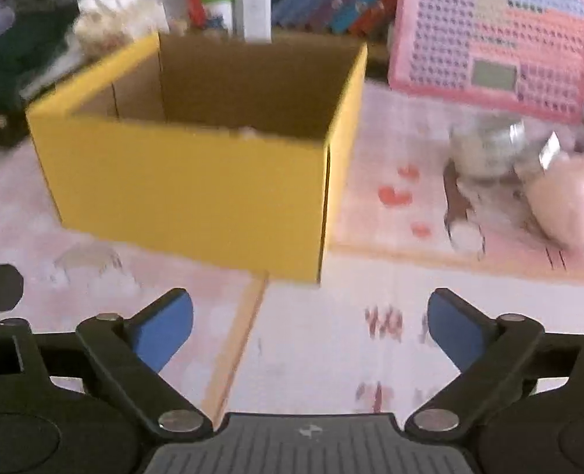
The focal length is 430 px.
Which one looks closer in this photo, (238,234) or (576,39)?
(238,234)

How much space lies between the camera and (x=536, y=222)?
381 millimetres

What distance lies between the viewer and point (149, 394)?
66 mm

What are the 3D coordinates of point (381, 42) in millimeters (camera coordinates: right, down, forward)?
(147, -318, 652)

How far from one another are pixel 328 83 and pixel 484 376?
1.319ft

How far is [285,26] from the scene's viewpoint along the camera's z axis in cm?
68.9

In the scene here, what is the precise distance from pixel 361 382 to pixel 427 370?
45 mm

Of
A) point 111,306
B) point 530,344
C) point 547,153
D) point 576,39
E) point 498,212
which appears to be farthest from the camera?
point 576,39

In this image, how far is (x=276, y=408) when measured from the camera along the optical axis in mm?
250

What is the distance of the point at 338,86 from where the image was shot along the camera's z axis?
0.43 metres

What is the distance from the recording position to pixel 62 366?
0.08 m

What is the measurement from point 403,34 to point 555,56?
239 mm

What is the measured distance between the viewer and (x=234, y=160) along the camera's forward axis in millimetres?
263

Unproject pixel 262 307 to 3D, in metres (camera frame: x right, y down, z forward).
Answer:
(-0.021, 0.050, 0.309)

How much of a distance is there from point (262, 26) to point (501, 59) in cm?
37.2

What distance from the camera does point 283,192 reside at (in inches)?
10.65

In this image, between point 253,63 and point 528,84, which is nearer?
point 253,63

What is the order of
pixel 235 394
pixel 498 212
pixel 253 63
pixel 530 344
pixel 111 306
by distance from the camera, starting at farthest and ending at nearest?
pixel 253 63
pixel 498 212
pixel 111 306
pixel 235 394
pixel 530 344

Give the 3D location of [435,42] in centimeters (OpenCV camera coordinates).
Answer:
(20.9, -28.0, 56.2)

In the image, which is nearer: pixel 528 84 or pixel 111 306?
pixel 111 306

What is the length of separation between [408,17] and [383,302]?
453mm

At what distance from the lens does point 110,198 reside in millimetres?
318

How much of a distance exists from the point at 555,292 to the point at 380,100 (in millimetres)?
367
